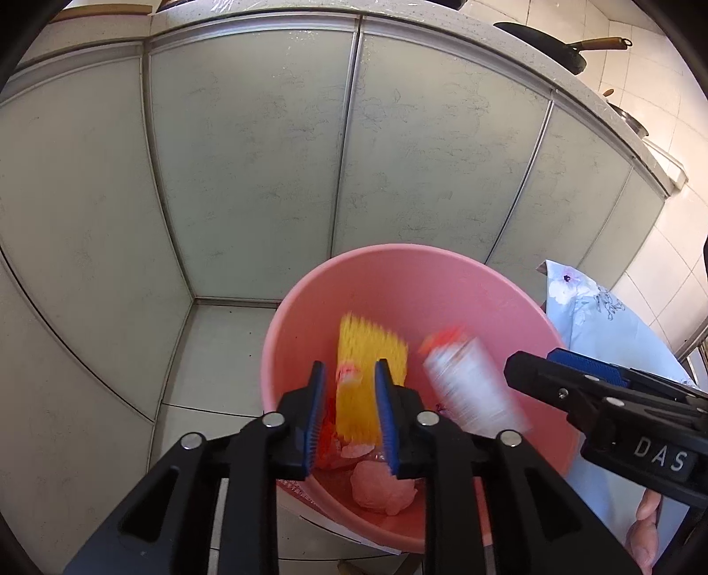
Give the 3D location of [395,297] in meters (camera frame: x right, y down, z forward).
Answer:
(0.040, -0.003, 0.251)

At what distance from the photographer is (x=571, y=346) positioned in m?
0.190

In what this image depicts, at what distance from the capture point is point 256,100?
0.345 metres

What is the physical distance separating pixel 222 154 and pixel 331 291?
399mm

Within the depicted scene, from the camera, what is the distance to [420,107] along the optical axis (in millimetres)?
374

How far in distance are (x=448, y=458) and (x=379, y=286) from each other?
18.6 centimetres

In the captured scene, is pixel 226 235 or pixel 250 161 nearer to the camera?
pixel 250 161

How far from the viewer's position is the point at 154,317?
0.488 meters

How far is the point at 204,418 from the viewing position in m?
0.517

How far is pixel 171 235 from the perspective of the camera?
52.2cm

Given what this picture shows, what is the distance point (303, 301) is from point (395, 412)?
4.40 inches

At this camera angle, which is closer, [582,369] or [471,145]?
[582,369]

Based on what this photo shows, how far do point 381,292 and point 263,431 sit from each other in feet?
0.608

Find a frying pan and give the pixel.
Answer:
(562, 49)

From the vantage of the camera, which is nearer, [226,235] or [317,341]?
[317,341]

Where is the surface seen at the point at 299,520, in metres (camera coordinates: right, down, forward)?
(-0.073, 0.303, 0.280)

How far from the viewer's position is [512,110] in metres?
0.357

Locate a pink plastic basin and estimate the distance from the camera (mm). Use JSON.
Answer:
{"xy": [310, 319], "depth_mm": 192}

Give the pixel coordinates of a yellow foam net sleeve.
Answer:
[370,367]

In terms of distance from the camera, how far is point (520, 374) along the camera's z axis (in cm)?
10.9
